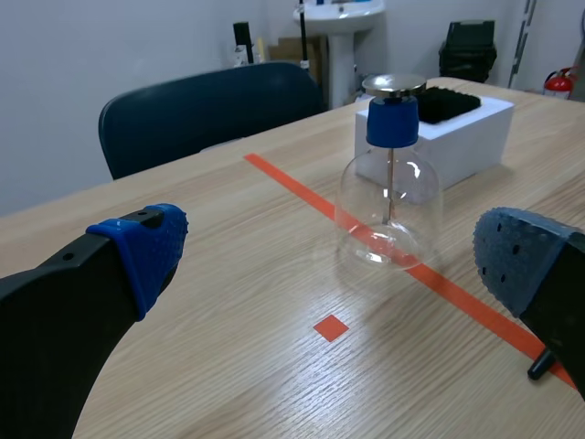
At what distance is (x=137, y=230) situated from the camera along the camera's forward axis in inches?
3.49

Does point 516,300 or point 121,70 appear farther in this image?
point 121,70

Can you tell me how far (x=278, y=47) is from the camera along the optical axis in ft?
7.44

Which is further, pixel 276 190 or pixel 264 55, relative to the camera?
pixel 264 55

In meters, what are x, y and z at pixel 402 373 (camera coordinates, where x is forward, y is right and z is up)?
(0.241, 0.072, -0.100)

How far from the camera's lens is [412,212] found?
28.4 centimetres

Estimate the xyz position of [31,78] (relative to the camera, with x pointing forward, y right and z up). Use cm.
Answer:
(131.9, -98.0, 54.9)

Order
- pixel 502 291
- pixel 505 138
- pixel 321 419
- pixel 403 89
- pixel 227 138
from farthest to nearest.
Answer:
pixel 227 138
pixel 505 138
pixel 403 89
pixel 321 419
pixel 502 291

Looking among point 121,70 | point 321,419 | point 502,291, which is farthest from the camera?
point 121,70

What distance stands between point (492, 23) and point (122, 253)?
2.68 metres

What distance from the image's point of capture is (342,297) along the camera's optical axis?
0.985 ft

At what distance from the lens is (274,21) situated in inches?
85.38

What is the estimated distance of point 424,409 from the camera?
0.725 ft

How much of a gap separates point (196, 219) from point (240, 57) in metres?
1.67

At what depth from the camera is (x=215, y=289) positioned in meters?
0.32

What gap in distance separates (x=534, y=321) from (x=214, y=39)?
204.4cm

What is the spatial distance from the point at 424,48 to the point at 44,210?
2600 mm

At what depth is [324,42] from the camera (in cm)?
241.9

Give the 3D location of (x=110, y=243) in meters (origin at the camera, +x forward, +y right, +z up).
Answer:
(0.081, -0.042, -0.004)

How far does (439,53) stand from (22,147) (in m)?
2.44

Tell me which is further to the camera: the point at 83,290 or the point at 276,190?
the point at 276,190

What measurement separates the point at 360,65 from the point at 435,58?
511 mm

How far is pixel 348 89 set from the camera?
2569 mm
